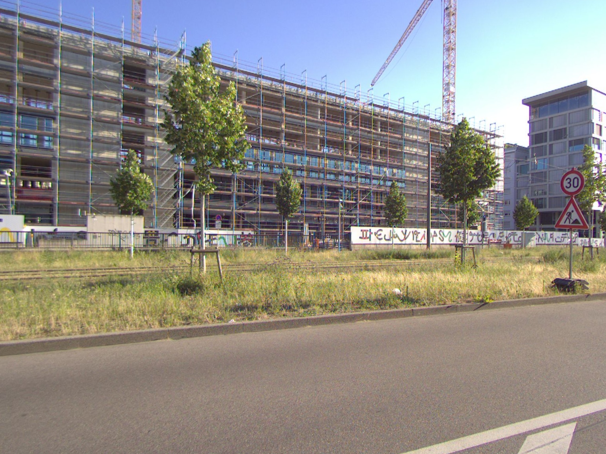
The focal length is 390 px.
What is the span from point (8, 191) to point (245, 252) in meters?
26.2

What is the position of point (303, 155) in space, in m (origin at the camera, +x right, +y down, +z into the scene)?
(0.16, -8.92, 50.19)

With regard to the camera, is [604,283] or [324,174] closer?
[604,283]

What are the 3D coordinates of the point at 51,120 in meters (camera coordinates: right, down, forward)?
(-23.84, -9.74, 38.31)

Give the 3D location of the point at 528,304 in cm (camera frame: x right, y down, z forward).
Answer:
(454, 150, 760)

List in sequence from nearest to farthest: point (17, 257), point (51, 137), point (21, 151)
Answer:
1. point (17, 257)
2. point (21, 151)
3. point (51, 137)

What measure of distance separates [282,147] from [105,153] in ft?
63.6

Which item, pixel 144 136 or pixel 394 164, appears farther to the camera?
pixel 394 164

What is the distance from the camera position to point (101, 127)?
40449 mm

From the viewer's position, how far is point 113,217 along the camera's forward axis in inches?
1392

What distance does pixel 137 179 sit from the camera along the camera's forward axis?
22.3 metres

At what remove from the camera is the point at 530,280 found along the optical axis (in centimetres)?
982

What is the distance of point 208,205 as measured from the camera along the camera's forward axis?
45.9 m

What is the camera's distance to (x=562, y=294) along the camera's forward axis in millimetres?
8407

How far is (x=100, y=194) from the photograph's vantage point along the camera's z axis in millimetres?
40260

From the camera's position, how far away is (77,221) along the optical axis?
39211 mm

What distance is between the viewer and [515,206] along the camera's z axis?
42.6 meters

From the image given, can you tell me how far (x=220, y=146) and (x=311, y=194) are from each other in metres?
41.5

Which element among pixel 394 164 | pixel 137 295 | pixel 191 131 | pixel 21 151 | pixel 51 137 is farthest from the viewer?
pixel 394 164

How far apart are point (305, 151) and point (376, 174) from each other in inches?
501

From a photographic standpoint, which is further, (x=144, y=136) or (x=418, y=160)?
(x=418, y=160)

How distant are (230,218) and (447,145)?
38.8 meters

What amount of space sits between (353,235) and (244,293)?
40341mm
